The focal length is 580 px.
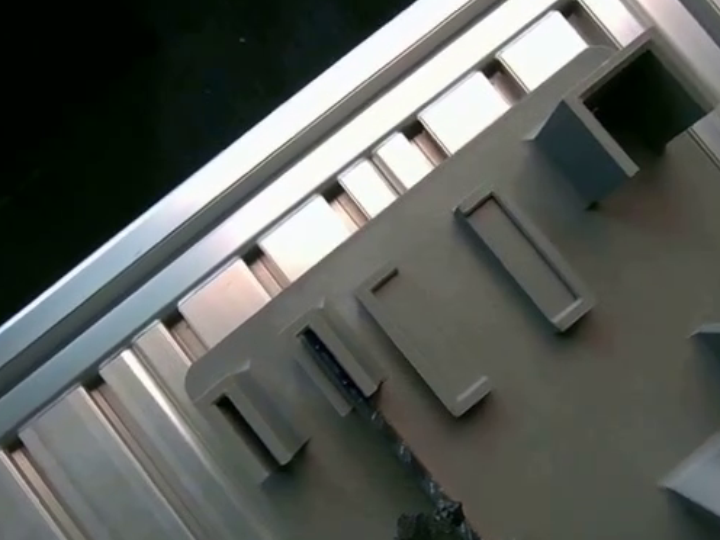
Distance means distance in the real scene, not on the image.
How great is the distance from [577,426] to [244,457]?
118 mm

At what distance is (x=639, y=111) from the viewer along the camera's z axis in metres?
0.203

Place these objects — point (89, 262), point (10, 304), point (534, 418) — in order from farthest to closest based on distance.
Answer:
point (10, 304) > point (89, 262) > point (534, 418)

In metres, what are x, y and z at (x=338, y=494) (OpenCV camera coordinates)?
(-0.008, 0.082, 0.207)

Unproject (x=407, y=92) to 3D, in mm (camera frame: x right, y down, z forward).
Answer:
(19, -69, 226)

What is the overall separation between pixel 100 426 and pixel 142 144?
90.2 centimetres

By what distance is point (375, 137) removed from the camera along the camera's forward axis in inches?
8.86

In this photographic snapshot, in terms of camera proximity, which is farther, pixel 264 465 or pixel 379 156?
pixel 379 156

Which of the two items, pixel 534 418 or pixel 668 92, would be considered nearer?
pixel 668 92

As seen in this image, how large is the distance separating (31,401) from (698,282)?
256 mm

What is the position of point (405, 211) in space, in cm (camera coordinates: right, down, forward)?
(1.7, -2.2, 21.6)

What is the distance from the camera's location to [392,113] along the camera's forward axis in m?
0.226

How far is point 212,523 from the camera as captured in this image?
21.4cm

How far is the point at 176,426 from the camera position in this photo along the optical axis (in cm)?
21.9

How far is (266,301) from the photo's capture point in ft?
0.724

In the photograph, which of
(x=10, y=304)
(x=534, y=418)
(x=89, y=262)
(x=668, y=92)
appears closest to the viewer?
(x=668, y=92)

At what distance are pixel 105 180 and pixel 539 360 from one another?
0.987 meters

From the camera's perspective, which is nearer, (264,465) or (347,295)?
(264,465)

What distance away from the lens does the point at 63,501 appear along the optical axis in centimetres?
21.9

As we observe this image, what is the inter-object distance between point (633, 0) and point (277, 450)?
0.709 ft

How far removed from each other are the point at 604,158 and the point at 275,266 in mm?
122

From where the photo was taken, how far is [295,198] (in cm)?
22.5

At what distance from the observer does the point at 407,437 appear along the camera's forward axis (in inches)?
8.16
